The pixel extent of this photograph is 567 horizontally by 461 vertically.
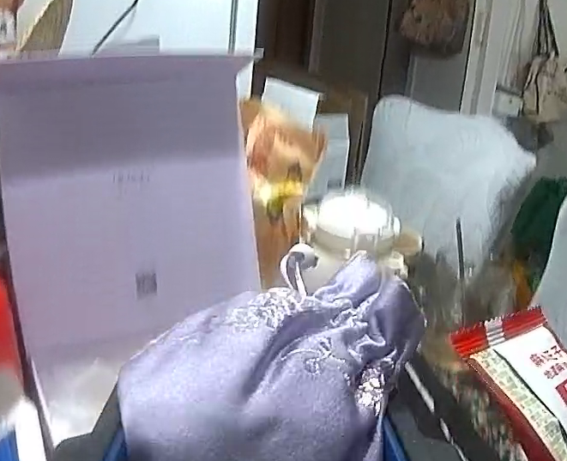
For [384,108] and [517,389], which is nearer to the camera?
[517,389]

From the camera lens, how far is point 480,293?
0.49 meters

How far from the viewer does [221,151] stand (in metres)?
0.48

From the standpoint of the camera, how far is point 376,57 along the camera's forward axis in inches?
129.21

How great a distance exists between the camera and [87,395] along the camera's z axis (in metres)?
0.38

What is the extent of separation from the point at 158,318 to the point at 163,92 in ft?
0.65

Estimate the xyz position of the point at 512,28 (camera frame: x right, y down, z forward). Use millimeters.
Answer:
(951, -834, 1920)

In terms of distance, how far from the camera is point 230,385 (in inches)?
3.49

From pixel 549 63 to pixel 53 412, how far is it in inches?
88.23

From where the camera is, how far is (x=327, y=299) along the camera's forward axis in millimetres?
110

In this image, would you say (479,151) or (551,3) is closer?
(479,151)

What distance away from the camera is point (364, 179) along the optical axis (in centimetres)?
106.6

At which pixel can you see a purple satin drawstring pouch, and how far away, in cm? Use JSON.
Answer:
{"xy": [262, 412], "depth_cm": 8.7}

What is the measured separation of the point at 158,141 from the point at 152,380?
37.5cm

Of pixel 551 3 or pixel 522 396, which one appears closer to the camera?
pixel 522 396

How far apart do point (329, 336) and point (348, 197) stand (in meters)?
0.42

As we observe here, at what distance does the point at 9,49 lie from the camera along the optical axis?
0.78 m

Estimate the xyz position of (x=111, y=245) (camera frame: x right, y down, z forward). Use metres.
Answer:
(-0.142, 0.012, 0.421)
